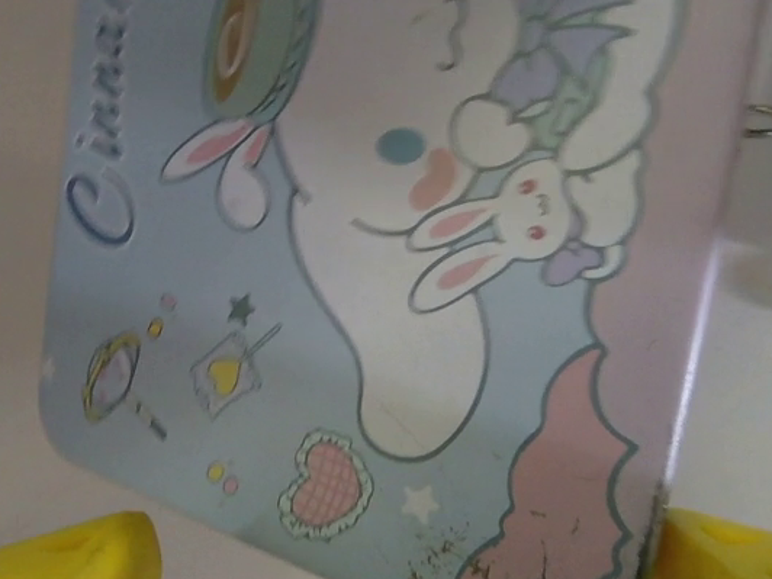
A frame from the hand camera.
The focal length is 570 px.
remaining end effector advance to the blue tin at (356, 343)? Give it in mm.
7

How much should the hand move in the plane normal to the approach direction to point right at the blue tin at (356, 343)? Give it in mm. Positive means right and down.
[-6, -33]

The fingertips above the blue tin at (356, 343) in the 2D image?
no

